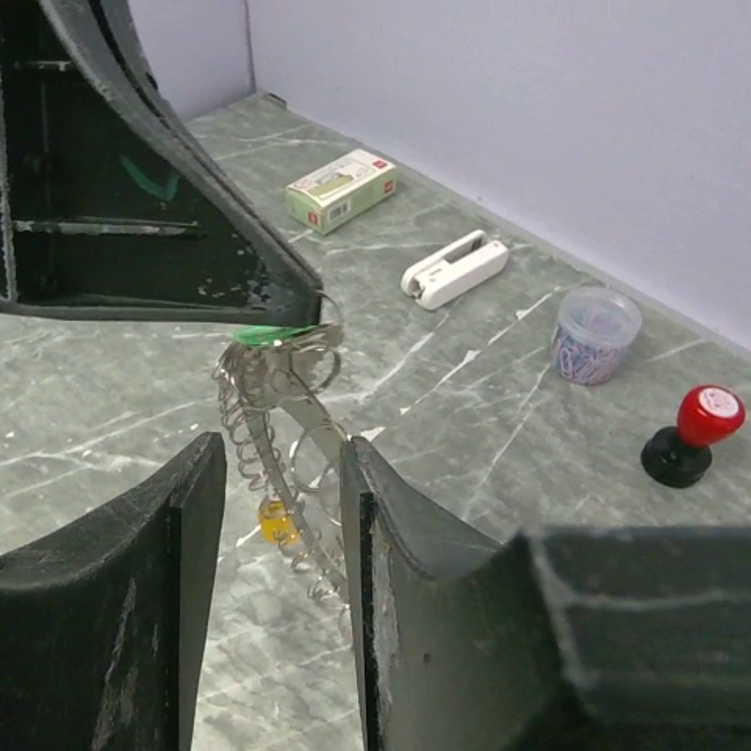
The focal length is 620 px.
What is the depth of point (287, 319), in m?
0.167
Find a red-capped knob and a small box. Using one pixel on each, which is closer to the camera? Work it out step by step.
Red-capped knob: pixel (712, 413), depth ≈ 38.6 cm
Small box: pixel (359, 180), depth ≈ 63.2 cm
Compare the depths: 38.6 < 63.2
Answer: red-capped knob
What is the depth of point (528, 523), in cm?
42.0
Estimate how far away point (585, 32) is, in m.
0.498
